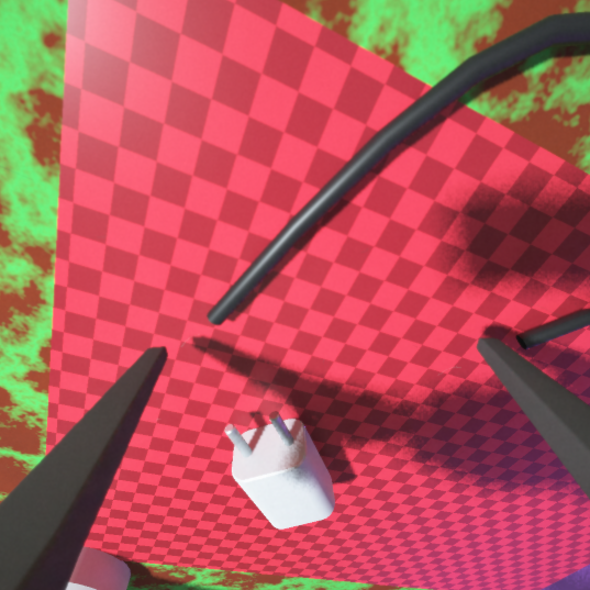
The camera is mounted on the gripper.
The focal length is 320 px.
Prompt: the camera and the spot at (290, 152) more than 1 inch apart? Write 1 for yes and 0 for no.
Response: 1

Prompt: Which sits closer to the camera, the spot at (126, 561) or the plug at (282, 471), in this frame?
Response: the plug at (282, 471)

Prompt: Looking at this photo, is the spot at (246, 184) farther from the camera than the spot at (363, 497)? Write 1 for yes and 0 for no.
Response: 0

